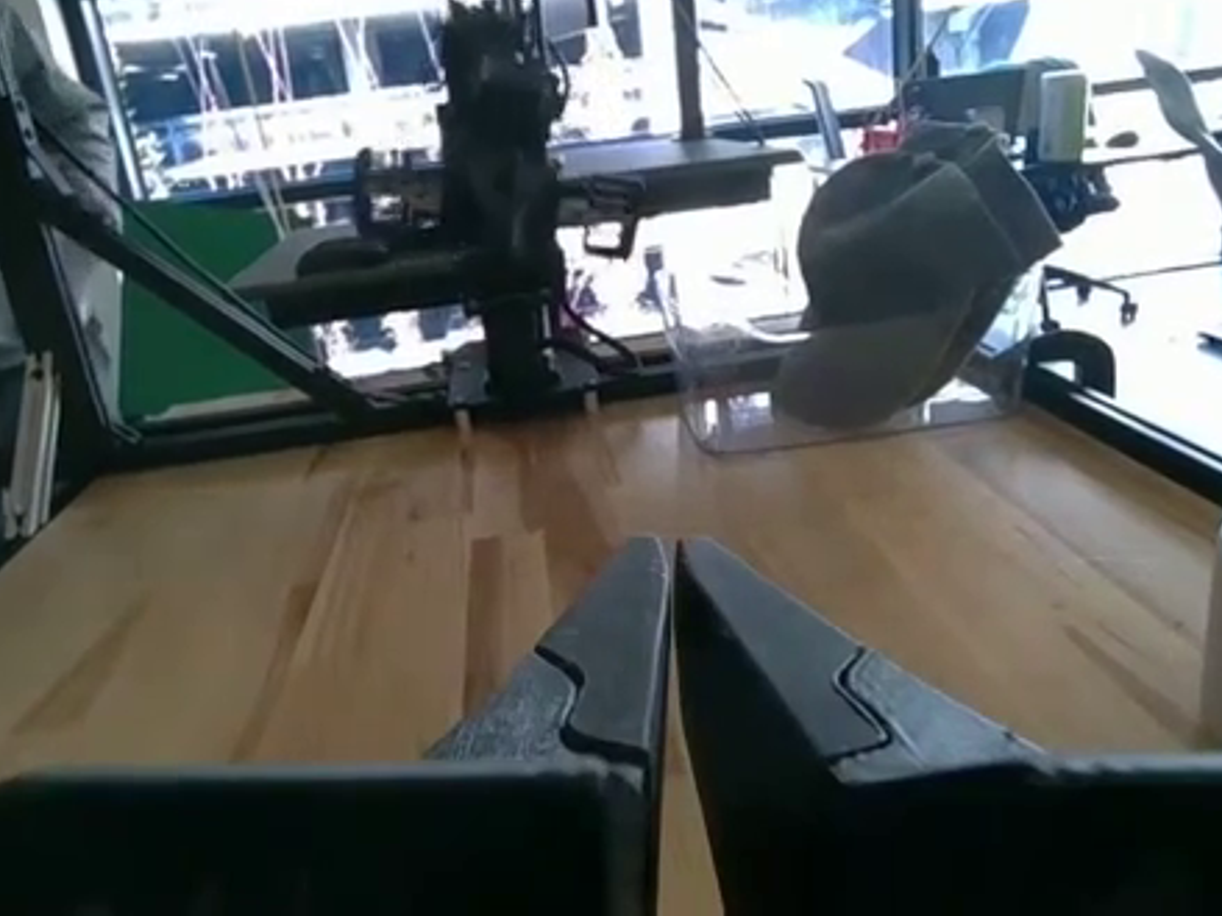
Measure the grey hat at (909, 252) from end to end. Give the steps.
Physical span ≈ 22.8 cm
Edge pixels: (784, 411), (998, 140)
Apparent span = √((998 − 784)² + (411 − 140)²) = 345 px
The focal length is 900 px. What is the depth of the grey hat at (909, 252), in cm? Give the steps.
Distance = focal length × physical span / apparent span = 900 × 22.8 / 345 = 59.5 cm
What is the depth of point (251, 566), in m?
0.562
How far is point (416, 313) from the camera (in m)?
1.276
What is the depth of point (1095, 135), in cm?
265.4
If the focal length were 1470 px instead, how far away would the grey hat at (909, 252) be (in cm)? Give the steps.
Distance = focal length × physical span / apparent span = 1470 × 22.8 / 345 = 97.1 cm
